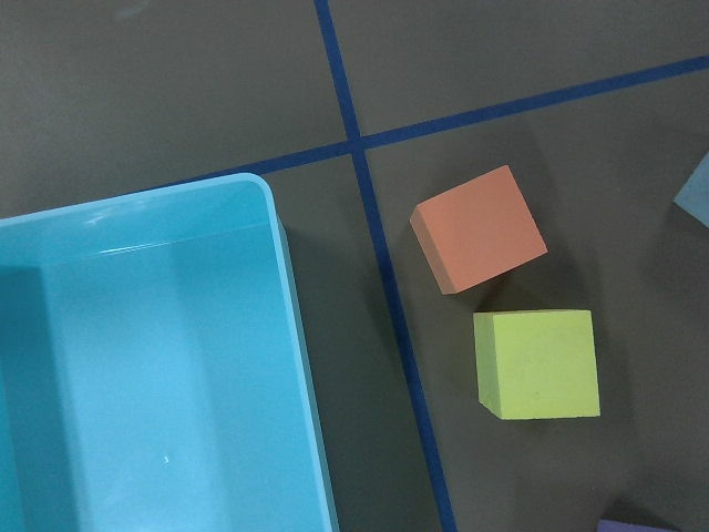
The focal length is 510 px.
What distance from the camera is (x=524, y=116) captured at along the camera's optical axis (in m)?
0.382

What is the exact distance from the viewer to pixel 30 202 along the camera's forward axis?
383 millimetres

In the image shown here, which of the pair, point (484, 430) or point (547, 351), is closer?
point (547, 351)

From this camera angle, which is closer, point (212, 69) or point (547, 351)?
point (547, 351)

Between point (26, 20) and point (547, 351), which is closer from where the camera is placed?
point (547, 351)

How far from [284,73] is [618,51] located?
0.825 ft

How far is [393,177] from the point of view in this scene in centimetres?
38.1

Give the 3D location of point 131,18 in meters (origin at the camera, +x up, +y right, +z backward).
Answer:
(0.191, -0.170, -0.391)

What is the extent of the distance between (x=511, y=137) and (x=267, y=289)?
0.212 meters

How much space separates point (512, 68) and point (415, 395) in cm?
25.3

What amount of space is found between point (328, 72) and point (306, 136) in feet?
0.169

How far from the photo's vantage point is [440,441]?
36.9 cm

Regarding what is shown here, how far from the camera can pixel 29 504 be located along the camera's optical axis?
0.367 meters

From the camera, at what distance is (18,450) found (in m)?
0.369

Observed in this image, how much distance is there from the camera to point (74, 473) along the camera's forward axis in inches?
14.49

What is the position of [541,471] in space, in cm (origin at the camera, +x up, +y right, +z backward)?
(-14.5, 13.3, -36.7)

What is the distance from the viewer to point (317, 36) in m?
0.388

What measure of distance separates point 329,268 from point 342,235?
0.026 m

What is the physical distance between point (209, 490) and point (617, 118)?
40.3 centimetres

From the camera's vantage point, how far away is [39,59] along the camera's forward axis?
0.390m

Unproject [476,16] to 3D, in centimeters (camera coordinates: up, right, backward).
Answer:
(19.0, 9.2, -38.7)
